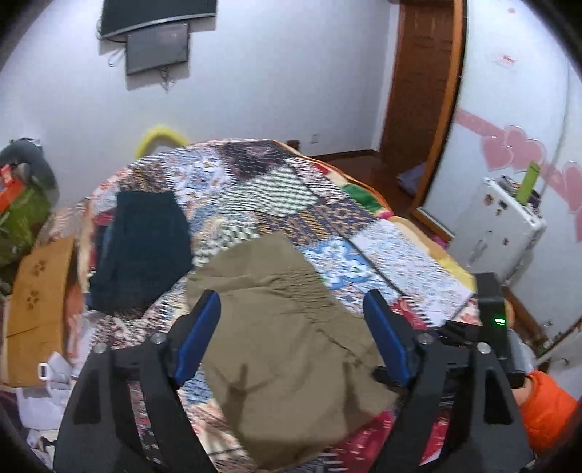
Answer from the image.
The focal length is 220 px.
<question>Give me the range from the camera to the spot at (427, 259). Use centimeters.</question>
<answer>38.7</answer>
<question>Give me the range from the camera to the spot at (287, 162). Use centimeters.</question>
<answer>71.5</answer>
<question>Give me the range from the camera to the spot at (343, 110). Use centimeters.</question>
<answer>186.7</answer>
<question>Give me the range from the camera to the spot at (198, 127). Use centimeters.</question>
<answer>132.9</answer>
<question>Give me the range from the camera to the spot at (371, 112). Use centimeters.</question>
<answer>204.8</answer>
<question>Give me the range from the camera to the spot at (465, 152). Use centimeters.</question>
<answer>97.5</answer>
